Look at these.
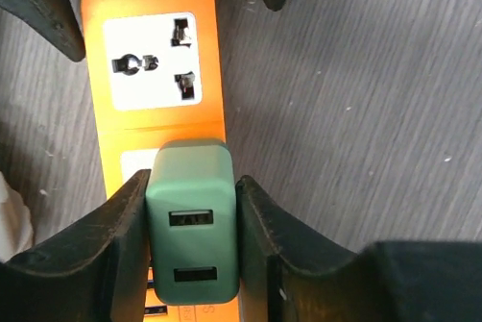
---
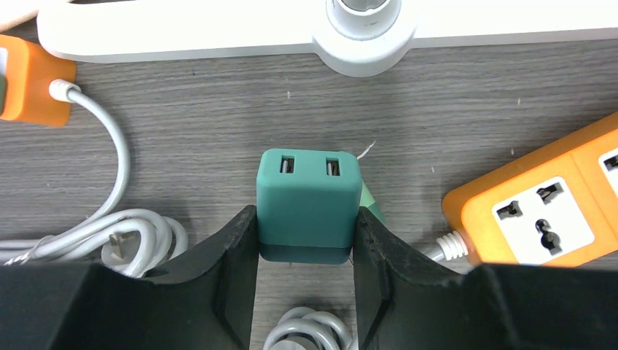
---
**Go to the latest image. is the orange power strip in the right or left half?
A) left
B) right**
B) right

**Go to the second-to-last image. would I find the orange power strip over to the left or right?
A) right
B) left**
B) left

